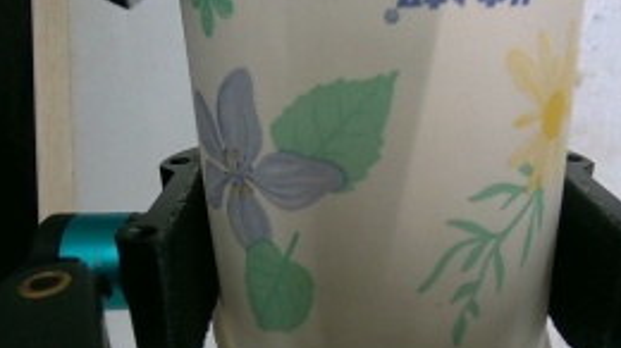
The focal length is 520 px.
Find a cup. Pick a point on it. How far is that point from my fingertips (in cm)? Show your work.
Where the fingertips would meet: pixel (370, 239), depth ≈ 11.2 cm
Cup: pixel (380, 36), depth ≈ 6.3 cm
Ahead = object depth - fingertip depth = 6.3 - 11.2 = -4.9 cm
Right of the fingertips ≈ -0.3 cm
Down from the fingertips ≈ -2.7 cm
Total distance = √(ahead² + right² + down²) = √((-4.9)² + (-0.3)² + (-2.7)²) = 5.6 cm
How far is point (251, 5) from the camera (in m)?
0.07
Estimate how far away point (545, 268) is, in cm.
8.5
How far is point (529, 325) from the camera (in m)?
0.09
